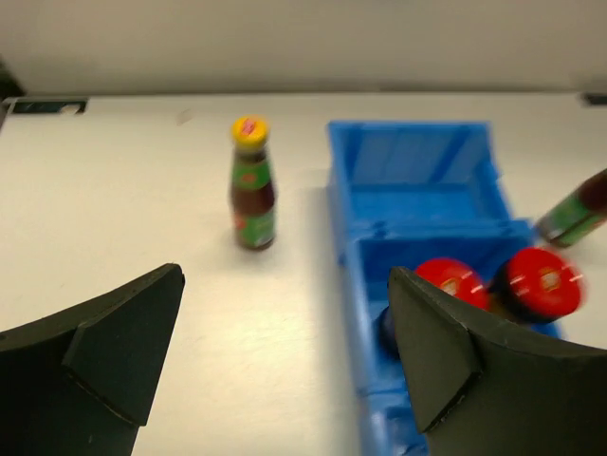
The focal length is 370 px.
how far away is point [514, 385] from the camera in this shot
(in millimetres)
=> 62 millimetres
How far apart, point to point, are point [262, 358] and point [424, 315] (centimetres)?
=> 33.6 centimetres
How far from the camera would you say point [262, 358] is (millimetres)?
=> 413 millimetres
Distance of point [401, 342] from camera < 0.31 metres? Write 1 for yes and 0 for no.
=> 1
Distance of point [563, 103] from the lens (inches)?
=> 26.3 inches
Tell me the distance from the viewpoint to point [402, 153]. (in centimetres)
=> 49.1 centimetres
